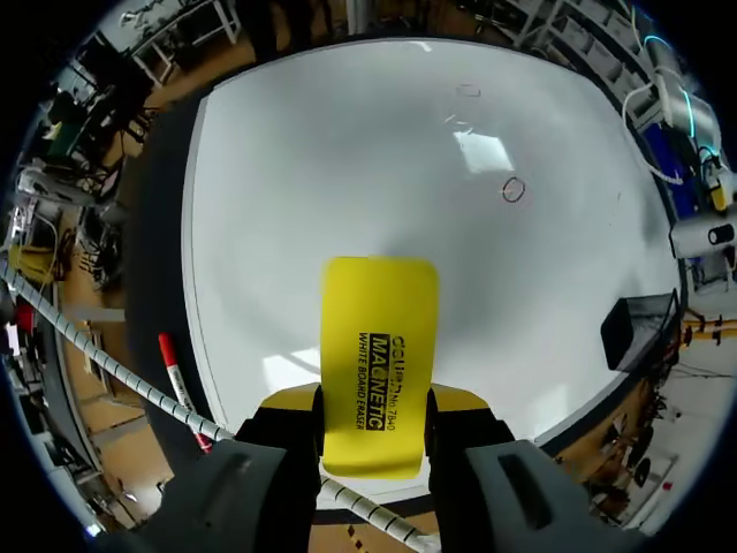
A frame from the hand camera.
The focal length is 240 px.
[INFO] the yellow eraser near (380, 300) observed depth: 9.3 centimetres.
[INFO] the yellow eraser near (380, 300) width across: 4.3 centimetres.
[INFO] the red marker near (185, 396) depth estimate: 18.1 centimetres.
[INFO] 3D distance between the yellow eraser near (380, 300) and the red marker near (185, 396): 25.3 centimetres.
